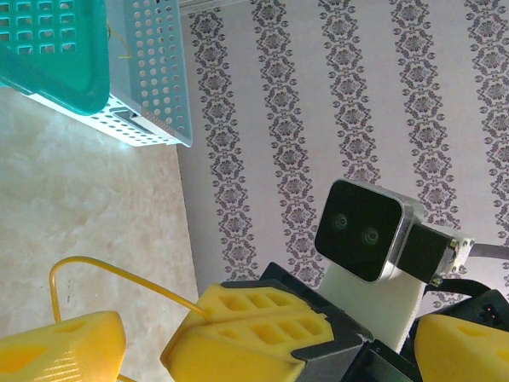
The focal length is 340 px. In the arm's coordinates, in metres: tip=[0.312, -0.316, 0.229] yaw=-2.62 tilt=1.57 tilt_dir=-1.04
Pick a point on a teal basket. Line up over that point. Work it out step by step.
Teal basket: pixel (54, 40)
Going straight down, the gripper lands: left of the image
Gap right in the image ≈ -0.102 m, ignoring height (the point only appears right of the landing spot because of the viewpoint)
Gap up in the image ≈ 0.173 m
Image right, in the arm's axes = (cos(yaw), sin(yaw)) = (cos(-2.62), sin(-2.62)) = (-0.867, -0.498)
Image up, in the arm's axes = (-sin(yaw), cos(yaw)) = (0.498, -0.867)
Move = gap right · image right + gap up · image up = -0.102 · (-0.867, -0.498) + 0.173 · (0.498, -0.867) = (0.175, -0.099) m
Target = tip + move = (0.312, -0.316) + (0.175, -0.099) = (0.487, -0.415) m
Length of the move = √(0.175² + (-0.099)²) = 0.201 m
Lined up to begin with (within 0.02 m)? 0.201 ≥ 0.02, so no
